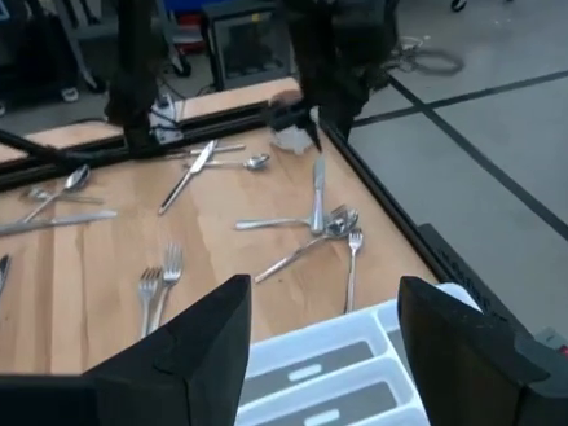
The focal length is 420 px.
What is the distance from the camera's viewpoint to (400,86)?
2.763 meters

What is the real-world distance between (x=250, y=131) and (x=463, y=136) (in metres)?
1.812

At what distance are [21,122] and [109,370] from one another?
10.194ft

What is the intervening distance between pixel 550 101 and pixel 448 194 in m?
1.172

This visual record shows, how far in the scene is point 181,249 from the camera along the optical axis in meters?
0.673

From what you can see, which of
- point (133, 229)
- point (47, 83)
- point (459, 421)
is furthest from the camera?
point (47, 83)

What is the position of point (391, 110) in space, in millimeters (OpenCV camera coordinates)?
(653, -620, 2548)

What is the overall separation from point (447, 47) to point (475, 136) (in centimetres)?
116.5

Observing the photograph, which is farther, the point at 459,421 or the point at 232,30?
the point at 232,30

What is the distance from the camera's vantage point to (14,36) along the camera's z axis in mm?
2519

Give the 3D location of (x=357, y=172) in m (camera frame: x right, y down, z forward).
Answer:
(0.137, -0.074, 0.781)

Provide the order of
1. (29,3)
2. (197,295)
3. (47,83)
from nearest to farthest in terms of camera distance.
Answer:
(197,295), (29,3), (47,83)

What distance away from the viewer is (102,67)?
9.157 feet

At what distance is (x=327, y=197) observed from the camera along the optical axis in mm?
746

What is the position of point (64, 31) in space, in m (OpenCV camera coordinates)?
(-1.376, -1.132, 2.623)

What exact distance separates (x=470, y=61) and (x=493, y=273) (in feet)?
6.327

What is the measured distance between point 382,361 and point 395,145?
195.5 cm

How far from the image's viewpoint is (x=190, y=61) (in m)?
3.134

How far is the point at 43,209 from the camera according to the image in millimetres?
751

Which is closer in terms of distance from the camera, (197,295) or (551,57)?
(197,295)

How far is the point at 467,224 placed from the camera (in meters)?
1.862

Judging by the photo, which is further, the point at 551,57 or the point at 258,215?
the point at 551,57

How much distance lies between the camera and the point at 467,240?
1.794 m
